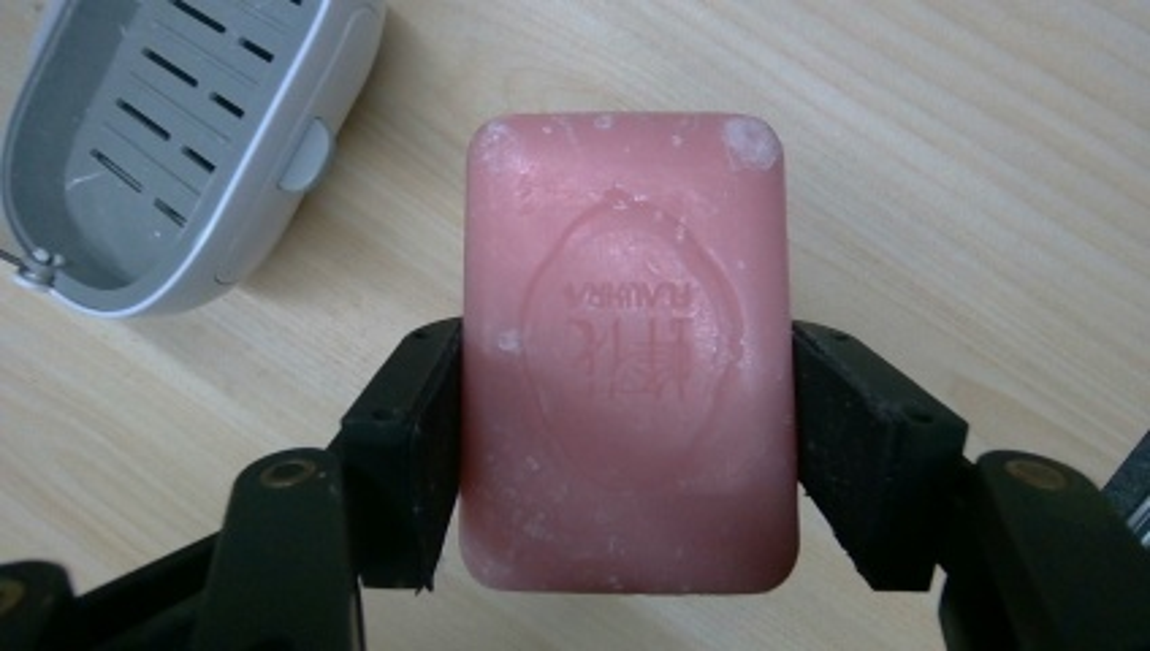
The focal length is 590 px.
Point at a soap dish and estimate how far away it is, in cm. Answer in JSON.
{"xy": [185, 101], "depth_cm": 16.1}
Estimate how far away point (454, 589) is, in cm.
20.1
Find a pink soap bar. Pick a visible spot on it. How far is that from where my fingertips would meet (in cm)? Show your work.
Where the fingertips would meet: pixel (620, 359), depth ≈ 11.2 cm
Pink soap bar: pixel (627, 386), depth ≈ 8.6 cm
Ahead = object depth - fingertip depth = 8.6 - 11.2 = -2.6 cm
Right of the fingertips ≈ -0.1 cm
Down from the fingertips ≈ 0.2 cm
Total distance = √(ahead² + right² + down²) = √((-2.6)² + (-0.1)² + 0.2²) = 2.6 cm
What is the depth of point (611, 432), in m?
0.085
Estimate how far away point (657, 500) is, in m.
0.085
